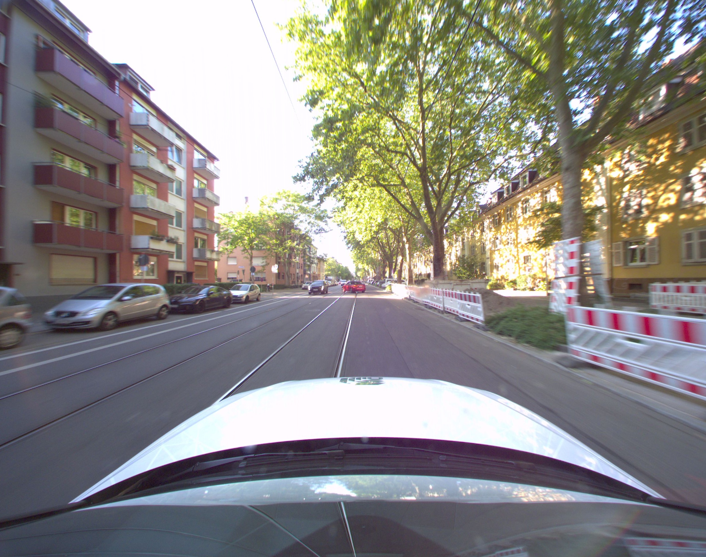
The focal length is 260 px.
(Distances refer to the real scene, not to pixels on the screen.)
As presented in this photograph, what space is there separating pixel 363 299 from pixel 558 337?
15585mm

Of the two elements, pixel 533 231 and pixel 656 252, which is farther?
pixel 533 231

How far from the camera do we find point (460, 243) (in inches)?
1834

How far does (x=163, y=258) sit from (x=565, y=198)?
25.0 m

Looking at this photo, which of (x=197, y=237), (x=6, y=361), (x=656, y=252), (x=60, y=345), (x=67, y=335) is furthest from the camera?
(x=197, y=237)

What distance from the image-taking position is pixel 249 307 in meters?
16.2

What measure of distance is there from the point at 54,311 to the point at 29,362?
4821 mm

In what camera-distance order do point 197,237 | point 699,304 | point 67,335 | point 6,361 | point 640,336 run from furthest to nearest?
point 197,237
point 699,304
point 67,335
point 6,361
point 640,336

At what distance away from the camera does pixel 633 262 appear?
1921 cm

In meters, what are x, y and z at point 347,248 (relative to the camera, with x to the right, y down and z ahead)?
(-2.52, -6.87, 63.54)

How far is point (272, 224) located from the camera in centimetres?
4883

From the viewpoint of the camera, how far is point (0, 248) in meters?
11.8

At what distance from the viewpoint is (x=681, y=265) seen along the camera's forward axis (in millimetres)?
14124

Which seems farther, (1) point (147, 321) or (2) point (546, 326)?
(1) point (147, 321)

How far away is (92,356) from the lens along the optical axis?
5423 millimetres

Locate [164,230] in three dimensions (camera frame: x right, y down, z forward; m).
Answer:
(-15.25, -3.60, 20.79)

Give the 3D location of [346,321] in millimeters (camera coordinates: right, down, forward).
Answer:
(-429, 1633, 9900)

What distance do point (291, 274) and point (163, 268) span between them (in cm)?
3970

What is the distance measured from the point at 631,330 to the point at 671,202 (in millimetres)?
17892

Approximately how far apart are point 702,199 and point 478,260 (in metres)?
26.3

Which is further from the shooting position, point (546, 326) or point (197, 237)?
point (197, 237)

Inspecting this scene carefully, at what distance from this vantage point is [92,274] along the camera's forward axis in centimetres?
1573

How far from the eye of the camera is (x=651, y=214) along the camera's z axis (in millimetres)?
15549
